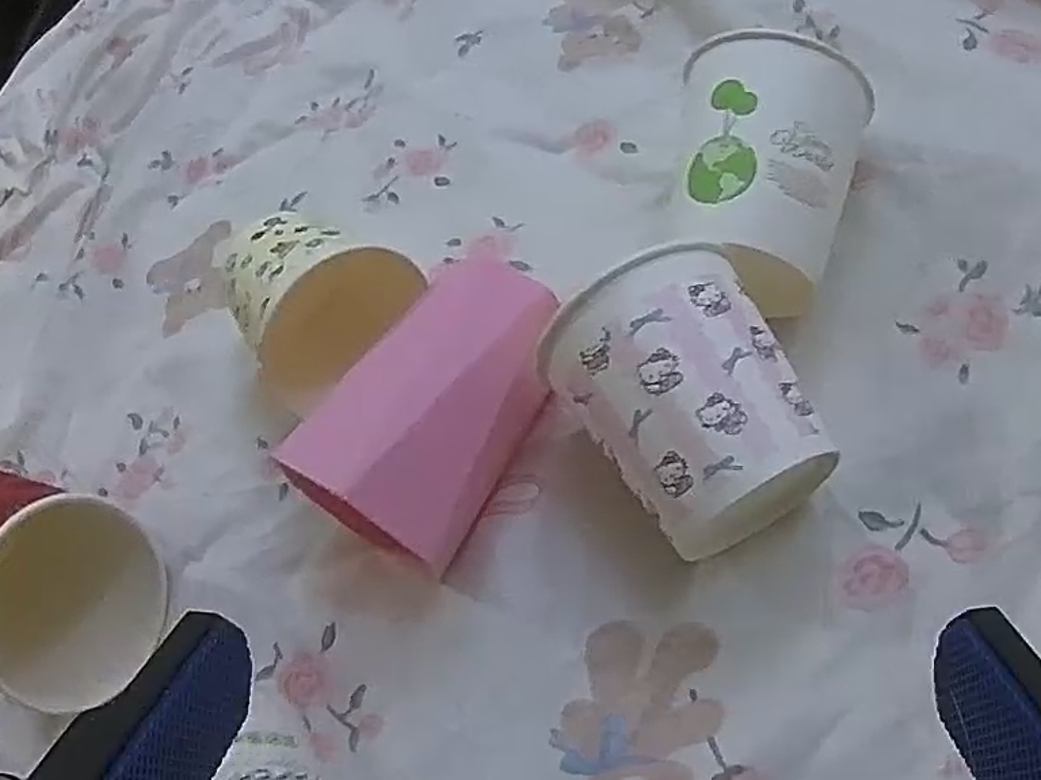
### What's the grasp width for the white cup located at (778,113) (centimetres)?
5.5 centimetres

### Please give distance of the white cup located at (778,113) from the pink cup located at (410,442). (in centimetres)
15.4 centimetres

